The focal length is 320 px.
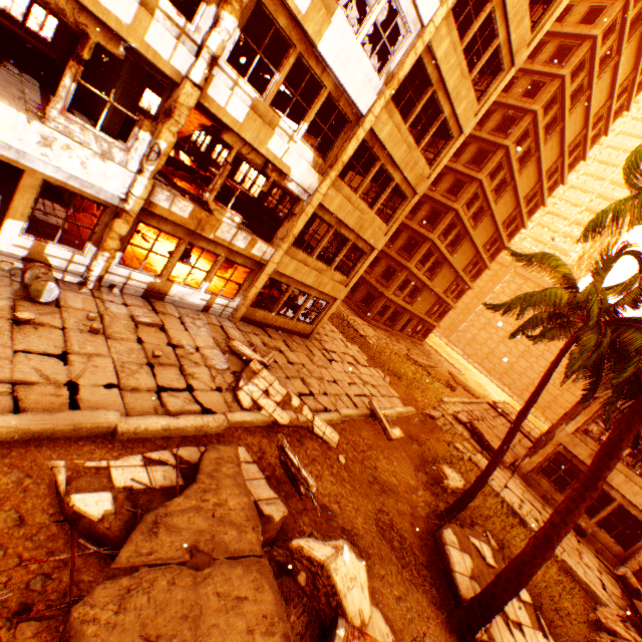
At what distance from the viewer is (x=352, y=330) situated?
23562 mm

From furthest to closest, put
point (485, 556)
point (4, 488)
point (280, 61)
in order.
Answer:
point (280, 61) → point (485, 556) → point (4, 488)

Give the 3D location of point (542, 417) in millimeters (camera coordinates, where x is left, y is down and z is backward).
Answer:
(-35056, 15342, -50875)

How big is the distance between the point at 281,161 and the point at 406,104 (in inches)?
375

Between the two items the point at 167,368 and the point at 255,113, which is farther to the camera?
the point at 255,113

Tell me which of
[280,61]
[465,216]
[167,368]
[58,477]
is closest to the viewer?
[58,477]

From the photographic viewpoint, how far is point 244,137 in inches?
350

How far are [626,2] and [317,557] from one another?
130ft

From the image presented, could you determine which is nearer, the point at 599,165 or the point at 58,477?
the point at 58,477

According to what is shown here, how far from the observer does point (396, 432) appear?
44.5 ft

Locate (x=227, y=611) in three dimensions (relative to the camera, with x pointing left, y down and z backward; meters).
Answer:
(1.01, 3.14, -3.47)

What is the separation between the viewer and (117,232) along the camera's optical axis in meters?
8.38

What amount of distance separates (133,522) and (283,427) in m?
4.99

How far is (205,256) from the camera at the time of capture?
16.5 metres

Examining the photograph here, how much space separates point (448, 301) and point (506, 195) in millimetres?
12438

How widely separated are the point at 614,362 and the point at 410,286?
24240 mm

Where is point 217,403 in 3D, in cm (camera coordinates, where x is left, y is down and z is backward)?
(266, 212, -821)

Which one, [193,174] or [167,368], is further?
[193,174]

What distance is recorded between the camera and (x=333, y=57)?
8938mm

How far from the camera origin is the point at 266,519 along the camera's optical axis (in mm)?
5609

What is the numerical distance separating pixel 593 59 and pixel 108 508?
39596mm

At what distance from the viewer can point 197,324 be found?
10711 millimetres

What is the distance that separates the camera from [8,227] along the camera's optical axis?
24.0 feet
